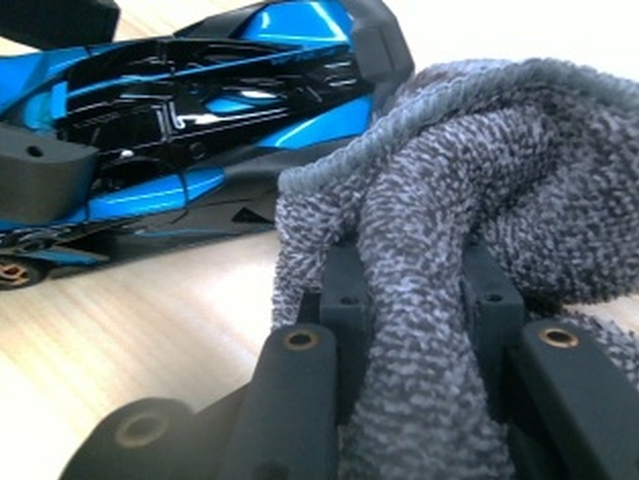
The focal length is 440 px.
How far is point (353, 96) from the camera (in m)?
0.119
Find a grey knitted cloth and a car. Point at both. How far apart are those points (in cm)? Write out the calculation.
Grey knitted cloth: pixel (538, 157), depth ≈ 8.1 cm
Car: pixel (196, 108), depth ≈ 11.2 cm
Offset in the image plane ≈ 7.7 cm
Depth offset = 11.2 - 8.1 = 3.1 cm
Total distance = sqrt(offset in the image plane^2 + depth offset^2) = sqrt(7.7^2 + 3.1^2) = 8.3 cm
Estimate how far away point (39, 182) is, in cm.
9.1
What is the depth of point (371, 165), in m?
0.083
